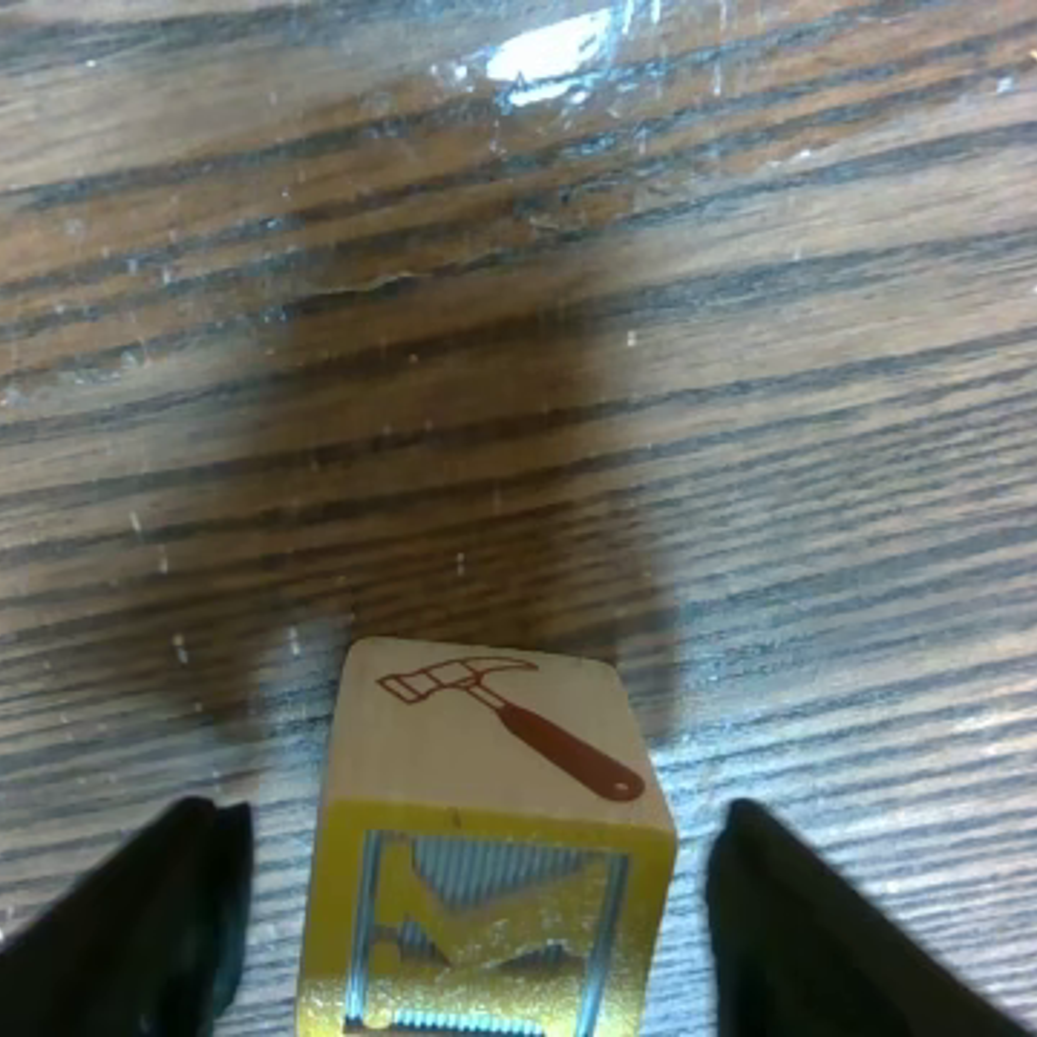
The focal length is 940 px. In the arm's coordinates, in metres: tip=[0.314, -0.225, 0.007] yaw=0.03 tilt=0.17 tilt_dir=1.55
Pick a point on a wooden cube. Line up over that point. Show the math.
Wooden cube: at (488, 836)
Where the gripper would land: (437, 851)
Error right in the image ~ 0.004 m
Error up in the image ~ 0.013 m
Image right, in the arm's axes = (cos(yaw), sin(yaw)) = (cos(0.03), sin(0.03)) = (1.000, 0.030)
Image up, in the arm's axes = (-sin(yaw), cos(yaw)) = (-0.030, 1.000)
Move = error right * image right + error up * image up = 0.004 * (1.000, 0.030) + 0.013 * (-0.030, 1.000) = (0.004, 0.013) m
New position = tip + move = (0.314, -0.225) + (0.004, 0.013) = (0.318, -0.212) m
Length of the move = sqrt(0.004**2 + 0.013**2) = 0.014 m
Already lined up (within 0.02 m)? 0.014 < 0.02, so yes
